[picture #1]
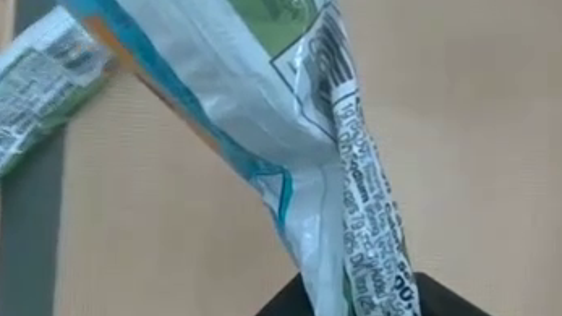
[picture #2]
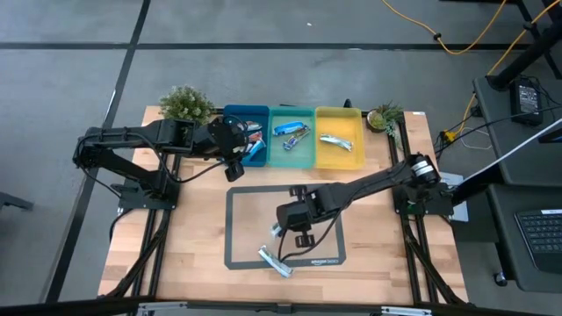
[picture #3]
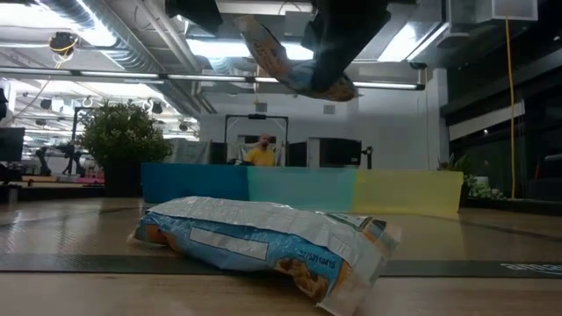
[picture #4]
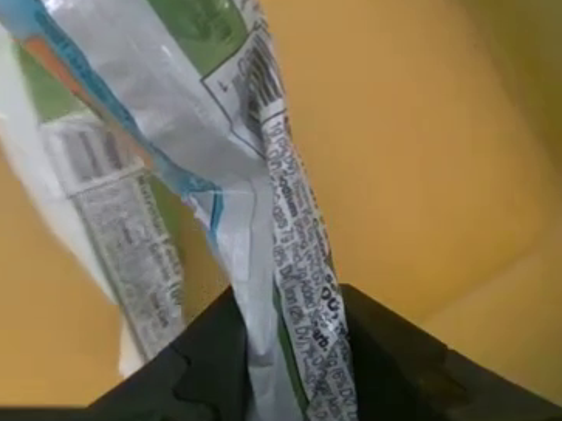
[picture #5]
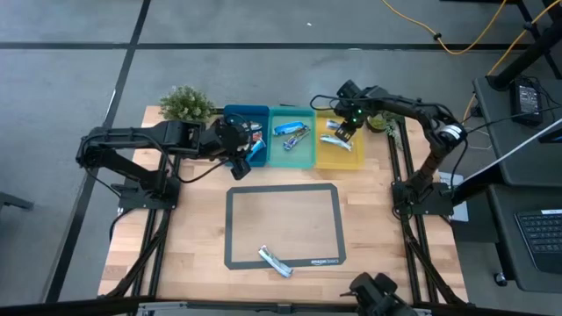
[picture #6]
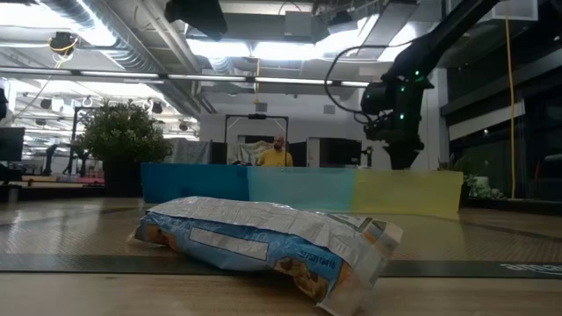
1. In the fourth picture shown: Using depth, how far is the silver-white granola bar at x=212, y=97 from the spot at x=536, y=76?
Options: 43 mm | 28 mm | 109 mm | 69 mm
109 mm
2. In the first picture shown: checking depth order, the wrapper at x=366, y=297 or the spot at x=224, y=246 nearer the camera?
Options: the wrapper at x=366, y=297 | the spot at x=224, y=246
the wrapper at x=366, y=297
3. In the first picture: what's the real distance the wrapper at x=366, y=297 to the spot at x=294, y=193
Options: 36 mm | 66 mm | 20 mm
20 mm
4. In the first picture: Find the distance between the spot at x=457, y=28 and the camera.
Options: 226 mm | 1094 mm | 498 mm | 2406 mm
226 mm
